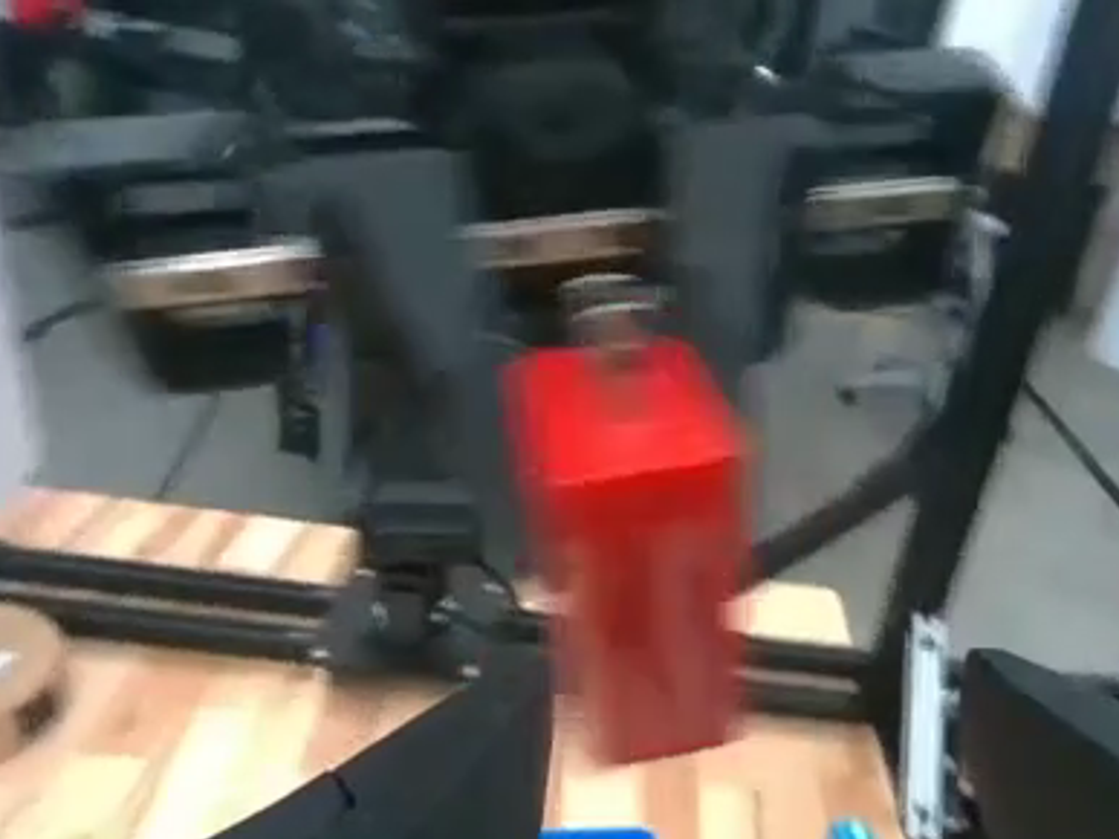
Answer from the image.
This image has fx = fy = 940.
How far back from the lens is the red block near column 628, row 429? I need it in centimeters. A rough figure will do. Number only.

13

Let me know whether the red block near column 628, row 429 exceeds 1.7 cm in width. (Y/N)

Y.

